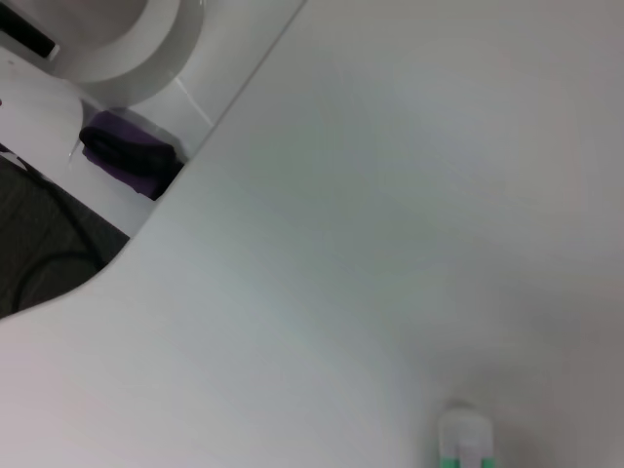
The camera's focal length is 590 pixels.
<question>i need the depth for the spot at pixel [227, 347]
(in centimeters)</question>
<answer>18.8 centimeters</answer>
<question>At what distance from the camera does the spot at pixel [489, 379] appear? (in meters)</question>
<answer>0.187 meters</answer>
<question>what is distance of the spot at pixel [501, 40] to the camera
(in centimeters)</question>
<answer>18.8 centimeters</answer>
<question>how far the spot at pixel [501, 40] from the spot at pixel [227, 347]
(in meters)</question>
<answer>0.130 meters</answer>
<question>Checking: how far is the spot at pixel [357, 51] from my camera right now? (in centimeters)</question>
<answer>18.9 centimeters</answer>
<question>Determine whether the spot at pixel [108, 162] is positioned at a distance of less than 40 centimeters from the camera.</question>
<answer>nope</answer>
